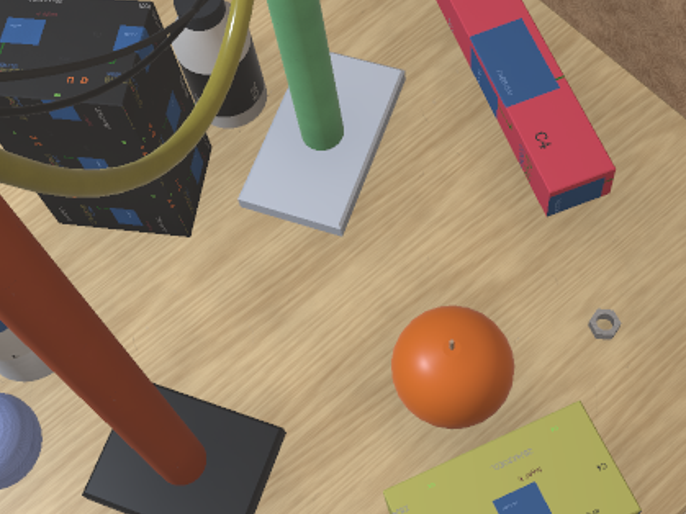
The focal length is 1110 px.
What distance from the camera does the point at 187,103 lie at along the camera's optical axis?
0.688 meters

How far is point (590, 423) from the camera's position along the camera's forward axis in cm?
58.0

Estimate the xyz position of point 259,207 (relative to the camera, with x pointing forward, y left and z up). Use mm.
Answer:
(719, 54, 32)

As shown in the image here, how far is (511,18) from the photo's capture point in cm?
73.2

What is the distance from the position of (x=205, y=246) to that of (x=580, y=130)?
25.0 cm

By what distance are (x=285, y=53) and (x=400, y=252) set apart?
154 millimetres

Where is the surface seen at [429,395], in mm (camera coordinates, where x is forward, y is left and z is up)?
(612, -47, -75)

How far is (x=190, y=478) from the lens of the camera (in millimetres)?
638

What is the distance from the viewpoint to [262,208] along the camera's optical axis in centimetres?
72.0

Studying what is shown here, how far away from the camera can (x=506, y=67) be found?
0.717 m

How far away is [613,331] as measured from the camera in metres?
0.664

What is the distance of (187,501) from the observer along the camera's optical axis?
25.22 inches

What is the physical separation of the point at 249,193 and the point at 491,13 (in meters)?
0.201

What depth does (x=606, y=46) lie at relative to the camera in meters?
1.264

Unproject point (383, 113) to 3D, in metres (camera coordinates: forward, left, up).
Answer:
(0.734, -0.027, 0.095)
